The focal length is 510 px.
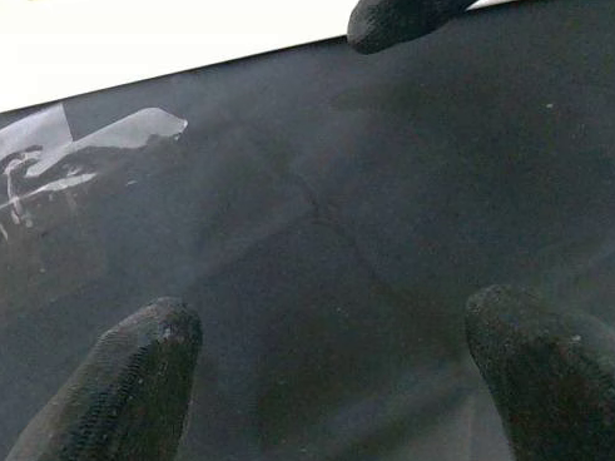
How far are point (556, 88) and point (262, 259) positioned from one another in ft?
0.427

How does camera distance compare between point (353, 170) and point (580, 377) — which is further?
point (353, 170)

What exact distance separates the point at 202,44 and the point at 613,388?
0.778 ft

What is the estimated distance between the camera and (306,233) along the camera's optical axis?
181 mm

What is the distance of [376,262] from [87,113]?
18.2 cm

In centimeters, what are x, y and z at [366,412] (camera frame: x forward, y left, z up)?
(13.6, -1.6, -4.9)

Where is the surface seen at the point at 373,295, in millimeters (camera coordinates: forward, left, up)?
(158, -21, -20)

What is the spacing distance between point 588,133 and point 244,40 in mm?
158

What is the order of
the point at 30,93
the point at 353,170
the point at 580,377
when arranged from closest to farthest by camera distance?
the point at 580,377
the point at 353,170
the point at 30,93

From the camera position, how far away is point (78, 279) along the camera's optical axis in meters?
0.191

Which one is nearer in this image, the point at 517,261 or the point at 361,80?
the point at 517,261

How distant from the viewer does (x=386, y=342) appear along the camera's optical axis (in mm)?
146

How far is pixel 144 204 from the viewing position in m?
0.211

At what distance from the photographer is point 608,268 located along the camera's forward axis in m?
0.151

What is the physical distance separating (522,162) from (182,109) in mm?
155

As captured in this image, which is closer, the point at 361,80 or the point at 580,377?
the point at 580,377

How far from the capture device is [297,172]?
7.98 inches

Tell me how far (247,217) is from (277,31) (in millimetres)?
106

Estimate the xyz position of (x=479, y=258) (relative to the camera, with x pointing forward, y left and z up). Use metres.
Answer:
(0.158, -0.053, -0.009)

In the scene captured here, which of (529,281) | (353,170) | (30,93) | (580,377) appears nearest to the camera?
(580,377)

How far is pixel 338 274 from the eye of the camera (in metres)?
0.166

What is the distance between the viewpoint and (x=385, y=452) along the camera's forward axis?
135 mm

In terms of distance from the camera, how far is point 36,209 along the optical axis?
226mm
